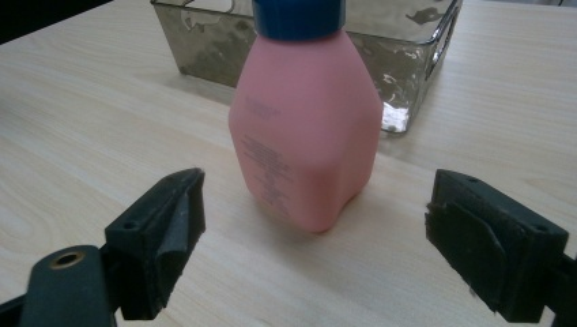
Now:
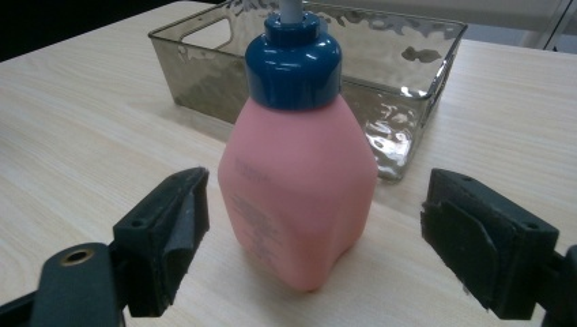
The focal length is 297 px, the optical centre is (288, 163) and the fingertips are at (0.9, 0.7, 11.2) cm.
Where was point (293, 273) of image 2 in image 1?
[303, 212]
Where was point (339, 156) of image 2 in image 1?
[345, 89]
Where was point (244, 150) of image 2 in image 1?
[254, 88]
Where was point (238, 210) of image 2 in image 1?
[249, 153]
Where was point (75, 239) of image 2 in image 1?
[94, 197]
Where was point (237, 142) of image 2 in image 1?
[247, 82]
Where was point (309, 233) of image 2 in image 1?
[318, 166]
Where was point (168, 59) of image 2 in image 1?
[171, 26]
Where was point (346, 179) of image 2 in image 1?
[352, 113]
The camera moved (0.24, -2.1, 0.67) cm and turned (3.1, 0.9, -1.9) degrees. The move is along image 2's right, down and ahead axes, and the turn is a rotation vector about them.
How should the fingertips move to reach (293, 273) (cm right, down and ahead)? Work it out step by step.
Match in image 1: (303, 212)
Lens distortion: small
With the camera's turn undone = (303, 212) rotated by (-3.1, -0.9, 1.9) degrees = (297, 229)
Parallax in y = 229 − 273 = -44 px
Pixels from centre = 229 − 163 = 66 px
Depth = (focal length × move down − pixels from centre × move ahead) ÷ parallax = (297 × (-2.1) − 66 × 0.67) ÷ (-44) = (-623.7 − 44.22) ÷ (-44) = -667.92 ÷ (-44) = 15.2 cm
Right of the camera = (x − centre x) × depth ÷ focal length = (293 − 288) × 15.2 ÷ 297 = 0.3 cm
Down from the camera = (y − centre y) × depth ÷ focal length = (273 − 163) × 15.2 ÷ 297 = 5.6 cm
Offset = (right, down, depth) − fingertips = (0.3, 5.6, 15.2) − (0.9, 0.7, 11.2) = (-0.6, 4.9, 4.0) cm
Is that point where the fingertips would close? no
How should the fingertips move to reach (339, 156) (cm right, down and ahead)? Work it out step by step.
Match in image 1: (345, 89)
Lens distortion: small
With the camera's turn undone = (345, 89) rotated by (-3.1, -0.9, 1.9) degrees = (342, 108)
Parallax in y = 108 − 156 = -48 px
Pixels from centre = 108 − 163 = -55 px
Depth = (focal length × move down − pixels from centre × move ahead) ÷ parallax = (297 × (-2.1) − (-55) × 0.67) ÷ (-48) = (-623.7 − (-36.85)) ÷ (-48) = -586.85 ÷ (-48) = 12.2 cm
Right of the camera = (x − centre x) × depth ÷ focal length = (339 − 288) × 12.2 ÷ 297 = 2.1 cm
Down from the camera = (y − centre y) × depth ÷ focal length = (156 − 163) × 12.2 ÷ 297 = -0.3 cm
Offset = (right, down, depth) − fingertips = (2.1, -0.3, 12.2) − (0.9, 0.7, 11.2) = (1.2, -1.0, 1.0) cm
Is that point where the fingertips would close? maybe
